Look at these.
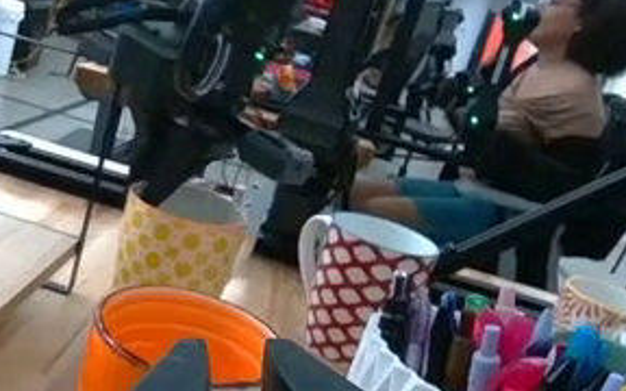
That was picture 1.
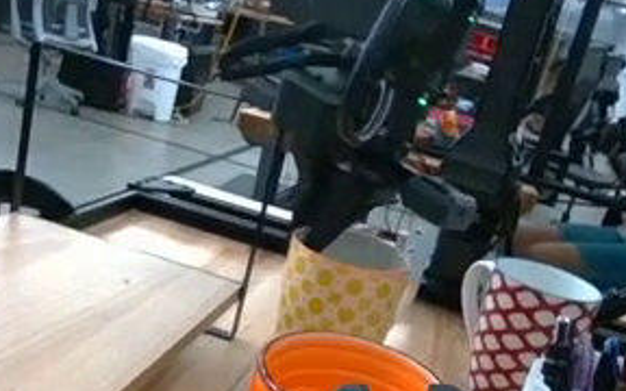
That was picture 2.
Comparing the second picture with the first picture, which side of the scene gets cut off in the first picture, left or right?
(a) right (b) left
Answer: b
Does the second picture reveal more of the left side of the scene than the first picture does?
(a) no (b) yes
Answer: b
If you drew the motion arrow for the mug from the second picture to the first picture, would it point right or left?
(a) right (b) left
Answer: b
